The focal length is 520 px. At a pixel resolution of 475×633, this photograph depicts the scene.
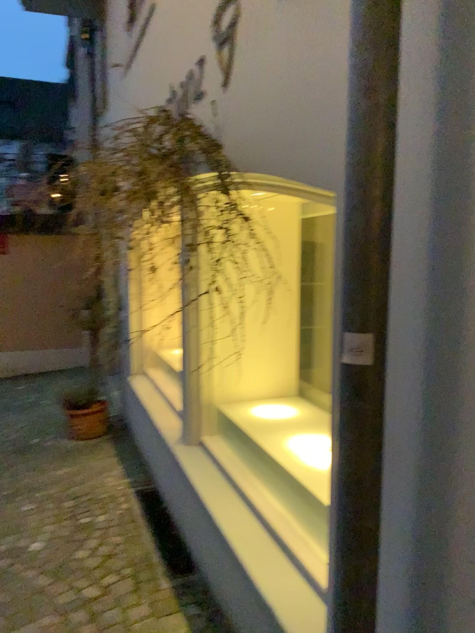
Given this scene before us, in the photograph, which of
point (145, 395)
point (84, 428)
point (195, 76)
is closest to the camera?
point (195, 76)

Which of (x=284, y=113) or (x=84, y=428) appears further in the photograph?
(x=84, y=428)

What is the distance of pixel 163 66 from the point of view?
297 centimetres

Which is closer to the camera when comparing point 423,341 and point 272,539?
point 423,341

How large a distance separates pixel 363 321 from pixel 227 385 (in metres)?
1.99

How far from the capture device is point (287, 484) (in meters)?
1.96

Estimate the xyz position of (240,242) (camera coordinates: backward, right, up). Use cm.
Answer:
(-201, 1, 26)

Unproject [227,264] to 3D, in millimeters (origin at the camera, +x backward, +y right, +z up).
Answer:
(-2045, -35, 175)

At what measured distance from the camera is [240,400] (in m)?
2.81

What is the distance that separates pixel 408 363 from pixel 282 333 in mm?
1857

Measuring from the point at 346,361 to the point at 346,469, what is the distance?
184 millimetres

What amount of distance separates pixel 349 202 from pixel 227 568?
153 cm

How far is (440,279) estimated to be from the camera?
0.88 meters

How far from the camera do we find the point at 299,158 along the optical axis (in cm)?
130

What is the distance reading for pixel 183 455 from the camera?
2.66m

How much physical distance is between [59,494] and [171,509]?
883 millimetres

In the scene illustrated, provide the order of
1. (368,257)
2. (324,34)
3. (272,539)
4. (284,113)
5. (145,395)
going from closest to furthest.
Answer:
1. (368,257)
2. (324,34)
3. (284,113)
4. (272,539)
5. (145,395)

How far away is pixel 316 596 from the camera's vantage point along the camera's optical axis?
57.3 inches

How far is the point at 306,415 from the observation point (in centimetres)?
244

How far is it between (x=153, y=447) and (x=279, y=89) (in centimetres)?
235

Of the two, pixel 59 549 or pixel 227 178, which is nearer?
pixel 227 178

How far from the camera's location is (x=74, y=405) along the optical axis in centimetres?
461

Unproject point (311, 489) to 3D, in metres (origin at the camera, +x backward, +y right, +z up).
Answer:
(-1.81, 0.26, -0.62)
